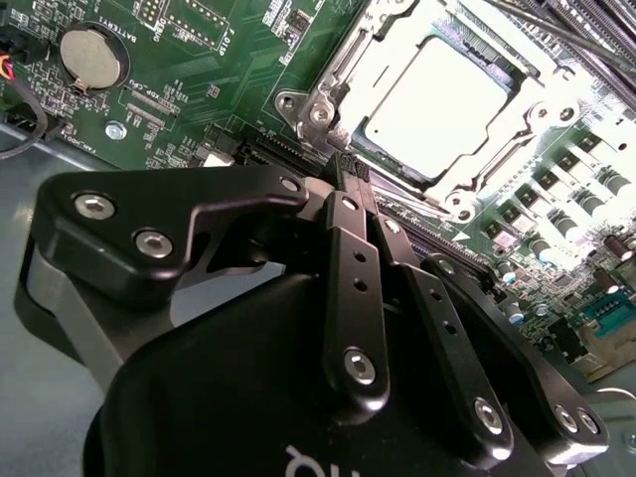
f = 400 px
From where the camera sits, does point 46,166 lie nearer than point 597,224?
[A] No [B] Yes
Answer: B
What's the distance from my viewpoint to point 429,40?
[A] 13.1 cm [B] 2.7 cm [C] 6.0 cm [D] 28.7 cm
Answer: A
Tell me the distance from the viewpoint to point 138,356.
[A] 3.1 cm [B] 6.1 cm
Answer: B
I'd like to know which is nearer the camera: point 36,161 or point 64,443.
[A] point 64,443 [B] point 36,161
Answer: B
